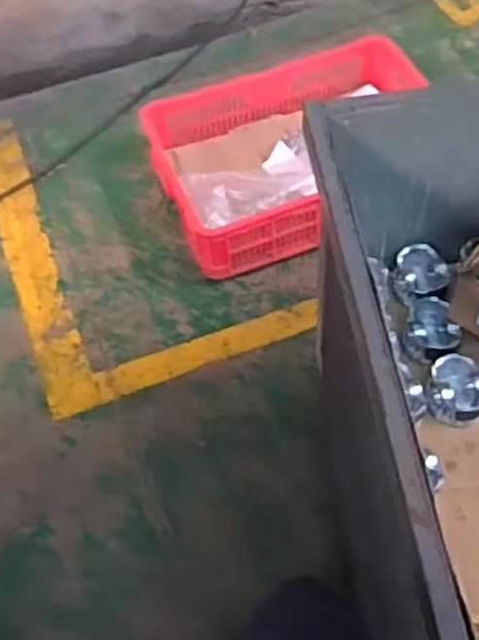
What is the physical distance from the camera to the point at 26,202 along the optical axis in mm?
1689

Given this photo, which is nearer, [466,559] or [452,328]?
[466,559]

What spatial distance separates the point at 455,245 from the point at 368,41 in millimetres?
873

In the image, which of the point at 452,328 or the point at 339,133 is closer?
the point at 339,133

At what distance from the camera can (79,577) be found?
1178mm

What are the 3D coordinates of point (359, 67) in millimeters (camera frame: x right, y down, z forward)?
(273, -572, 1703)

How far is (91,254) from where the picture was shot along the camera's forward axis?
159.7cm

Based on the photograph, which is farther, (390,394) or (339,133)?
(339,133)

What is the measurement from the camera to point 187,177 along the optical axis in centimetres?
164.2

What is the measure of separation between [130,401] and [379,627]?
72.9 centimetres

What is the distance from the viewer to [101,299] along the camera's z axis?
5.025 feet

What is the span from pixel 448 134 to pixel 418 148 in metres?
0.037

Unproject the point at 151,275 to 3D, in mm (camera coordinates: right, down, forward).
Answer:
(-186, -92, 1569)

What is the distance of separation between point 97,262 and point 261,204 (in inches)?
14.62

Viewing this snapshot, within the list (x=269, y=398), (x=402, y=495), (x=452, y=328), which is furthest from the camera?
(x=269, y=398)

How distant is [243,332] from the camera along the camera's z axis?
146.8 centimetres

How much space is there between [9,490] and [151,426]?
0.270 metres

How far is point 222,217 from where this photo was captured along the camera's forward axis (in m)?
1.556

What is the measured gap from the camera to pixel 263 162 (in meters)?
1.695

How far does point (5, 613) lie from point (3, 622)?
0.048ft

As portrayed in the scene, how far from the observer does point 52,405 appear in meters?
1.383

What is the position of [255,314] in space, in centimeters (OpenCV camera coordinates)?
(3.3, -0.8, 153.7)

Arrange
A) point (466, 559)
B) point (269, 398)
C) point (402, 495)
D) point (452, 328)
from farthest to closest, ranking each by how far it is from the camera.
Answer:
point (269, 398) > point (452, 328) > point (466, 559) > point (402, 495)
